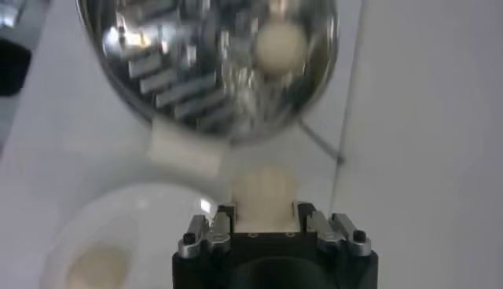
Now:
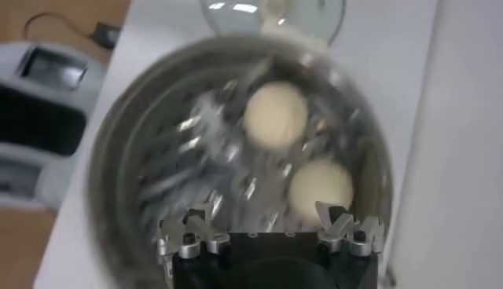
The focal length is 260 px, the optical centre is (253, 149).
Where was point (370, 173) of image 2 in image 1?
[321, 29]
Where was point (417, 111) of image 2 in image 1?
[358, 30]
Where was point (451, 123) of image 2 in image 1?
[384, 43]
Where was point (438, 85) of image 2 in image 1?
[374, 11]
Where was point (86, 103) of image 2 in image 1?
[28, 41]
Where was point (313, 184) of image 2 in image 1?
[276, 32]
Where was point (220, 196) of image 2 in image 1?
[195, 49]
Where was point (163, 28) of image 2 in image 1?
out of view
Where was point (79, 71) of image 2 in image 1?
[17, 6]
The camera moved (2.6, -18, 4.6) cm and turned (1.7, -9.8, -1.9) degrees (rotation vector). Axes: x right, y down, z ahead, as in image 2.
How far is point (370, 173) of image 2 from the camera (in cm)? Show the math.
Same point in image 1: (321, 29)
Lens distortion: small
With the camera's turn undone = (321, 29) rotated by (-1.7, 9.8, 1.9) degrees = (374, 34)
Shift in y = 34 − 173 = -139 px
Pixels from centre = 34 − 149 = -115 px
Depth = (focal length × move down − pixels from centre × move ahead) ÷ shift = (260 × (-18) − (-115) × 4.6) ÷ (-139) = (-4680 − (-529)) ÷ (-139) = -4151 ÷ (-139) = 29.9 cm
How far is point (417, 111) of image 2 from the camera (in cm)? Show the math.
Same point in image 1: (358, 30)
Lens distortion: small
With the camera's turn undone = (358, 30) rotated by (-1.7, 9.8, 1.9) degrees = (416, 33)
Shift in y = 33 − 111 = -78 px
Pixels from centre = 33 − 149 = -116 px
Depth = (focal length × move down − pixels from centre × move ahead) ÷ shift = (260 × (-18) − (-116) × 4.6) ÷ (-78) = (-4680 − (-533.6)) ÷ (-78) = -4146.4 ÷ (-78) = 53.2 cm
